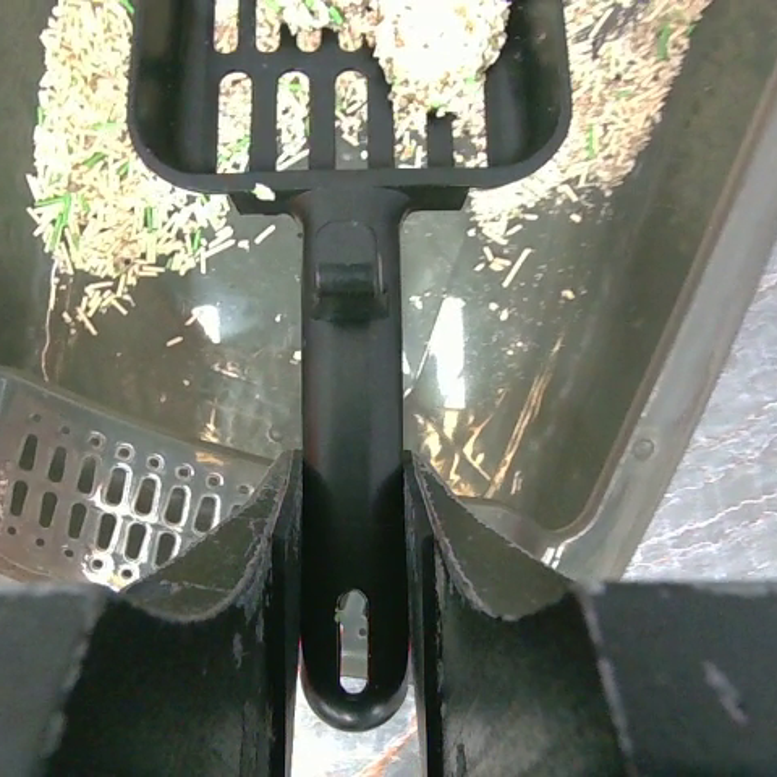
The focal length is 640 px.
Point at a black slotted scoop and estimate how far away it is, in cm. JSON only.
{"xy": [350, 211], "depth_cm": 13.7}
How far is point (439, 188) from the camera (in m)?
0.14
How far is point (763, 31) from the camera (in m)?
0.21
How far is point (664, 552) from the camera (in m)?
0.28
